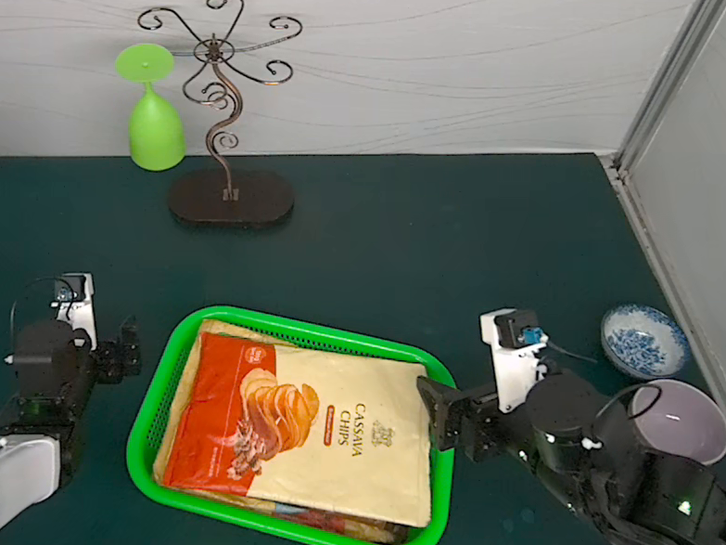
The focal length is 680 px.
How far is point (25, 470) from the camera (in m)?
0.59
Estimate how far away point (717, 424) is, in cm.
86.5
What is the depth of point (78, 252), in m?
1.13
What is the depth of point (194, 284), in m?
1.06
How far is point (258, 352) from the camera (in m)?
0.85
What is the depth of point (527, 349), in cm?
62.4
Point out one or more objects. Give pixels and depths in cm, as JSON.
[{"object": "brown Kettle chips bag", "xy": [353, 527], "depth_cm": 78.6}, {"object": "small blue patterned bowl", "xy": [646, 342], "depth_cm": 99.3}, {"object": "dark metal ornament stand", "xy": [201, 199], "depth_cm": 117.1}, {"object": "green plastic wine glass", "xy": [155, 149], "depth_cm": 98.7}]
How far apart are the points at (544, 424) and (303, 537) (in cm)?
32.8
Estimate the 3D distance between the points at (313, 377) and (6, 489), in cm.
39.1
